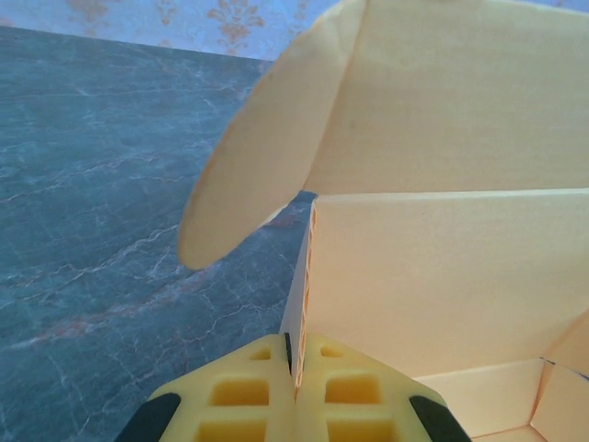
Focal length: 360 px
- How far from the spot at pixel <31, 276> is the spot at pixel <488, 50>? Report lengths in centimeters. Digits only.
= 21.2
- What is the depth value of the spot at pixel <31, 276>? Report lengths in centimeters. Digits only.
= 18.2
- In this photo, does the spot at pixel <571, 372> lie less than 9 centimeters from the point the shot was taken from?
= no
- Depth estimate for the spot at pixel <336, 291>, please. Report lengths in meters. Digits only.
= 0.098
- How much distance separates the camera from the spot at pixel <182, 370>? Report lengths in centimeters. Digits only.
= 17.1
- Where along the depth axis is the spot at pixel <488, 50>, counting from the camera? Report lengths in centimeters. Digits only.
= 6.1
